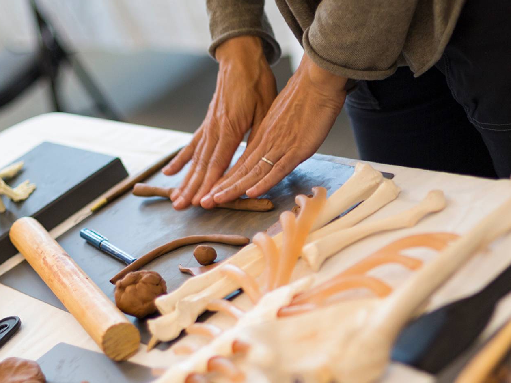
Say the depth of the long bone model at (251, 255).
Options: 60 in | 18 in | 10 in | 33 in
=> 33 in
I want to know how far the brown clay piece at (177, 245) is from the camera.
Options: 103 in | 36 in | 61 in
=> 36 in
How far is the brown clay piece at (177, 245) away from the long bone model at (251, 255)?
Options: 4 in | 6 in | 3 in
=> 4 in
Is the distance from the camera to the spot at pixel (123, 216) greater than the distance to the wooden rolling pin at (76, 289)?
Options: No | Yes
=> Yes
